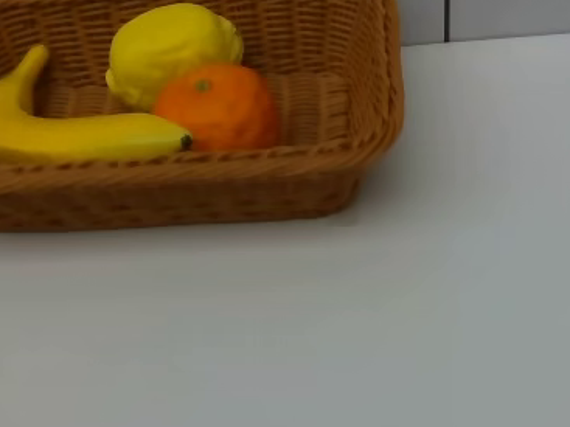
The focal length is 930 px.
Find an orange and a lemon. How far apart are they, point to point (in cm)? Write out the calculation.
Orange: at (221, 106), depth ≈ 53.0 cm
Lemon: at (174, 55), depth ≈ 56.5 cm
Offset in the image plane ≈ 4.9 cm
Depth offset = 56.5 - 53.0 = 3.5 cm
Total distance = √(offset in the image plane² + depth offset²) = √(4.9² + 3.5²) = 6.0 cm
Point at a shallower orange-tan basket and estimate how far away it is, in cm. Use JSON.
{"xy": [348, 101], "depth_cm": 61.2}
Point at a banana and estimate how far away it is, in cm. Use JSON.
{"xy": [70, 132], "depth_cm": 54.1}
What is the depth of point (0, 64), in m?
0.651
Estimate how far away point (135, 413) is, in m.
0.478
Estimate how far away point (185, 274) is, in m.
0.544
